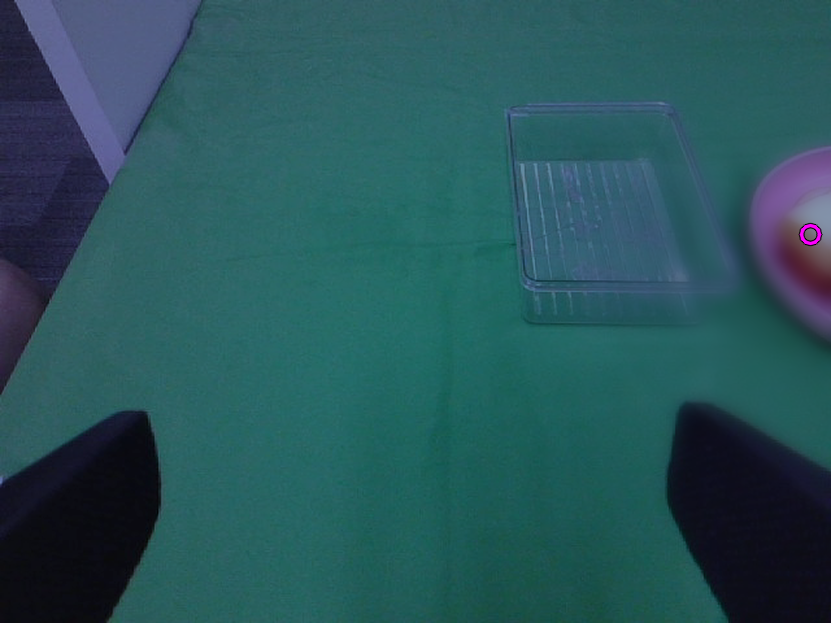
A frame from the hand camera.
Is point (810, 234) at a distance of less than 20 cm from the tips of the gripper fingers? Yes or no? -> no
